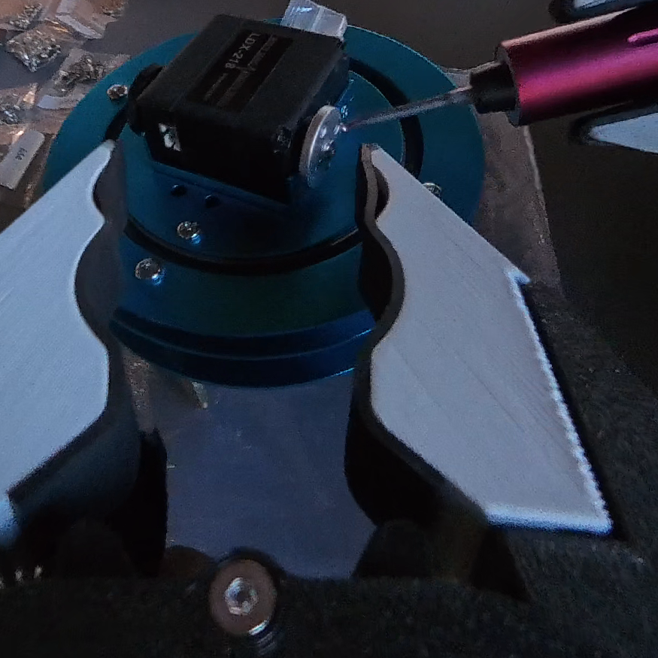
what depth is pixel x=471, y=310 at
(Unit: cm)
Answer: 9.2 cm from the camera.
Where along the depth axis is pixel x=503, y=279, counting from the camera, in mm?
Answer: The camera is 97 mm from pixel x=503, y=279.
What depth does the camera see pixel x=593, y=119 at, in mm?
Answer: 135 mm from the camera.
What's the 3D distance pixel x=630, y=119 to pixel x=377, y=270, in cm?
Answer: 7.1 cm or so.
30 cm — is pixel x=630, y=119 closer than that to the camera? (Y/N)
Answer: Y
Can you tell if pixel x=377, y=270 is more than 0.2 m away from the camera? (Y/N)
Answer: N
